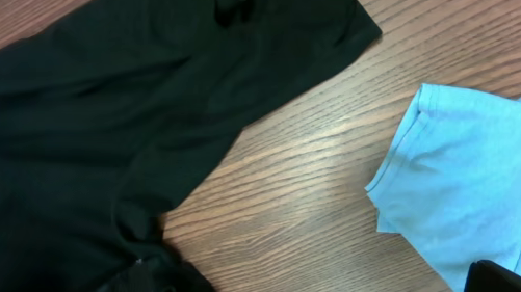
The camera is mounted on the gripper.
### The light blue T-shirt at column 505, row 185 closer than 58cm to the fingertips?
yep

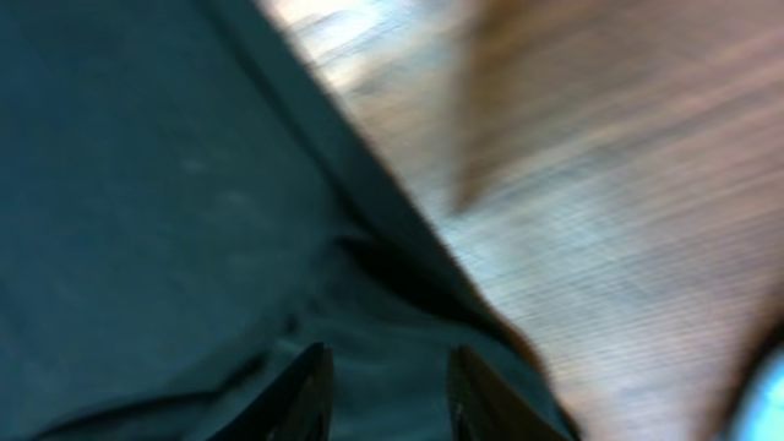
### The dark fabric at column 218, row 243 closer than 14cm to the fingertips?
yep

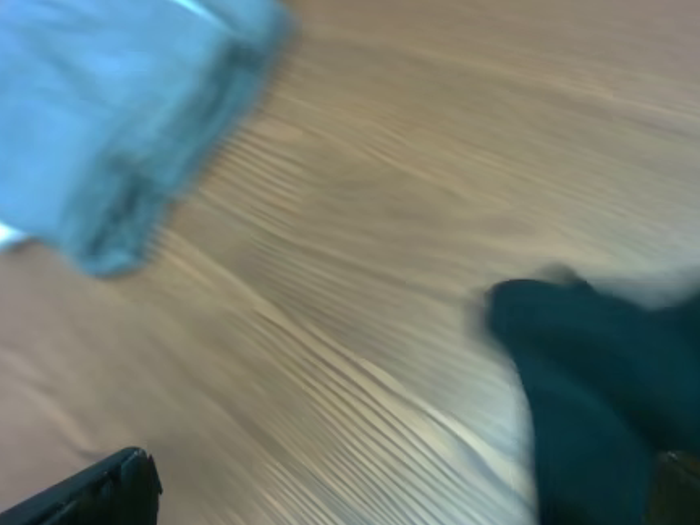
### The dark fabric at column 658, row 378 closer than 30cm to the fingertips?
yep

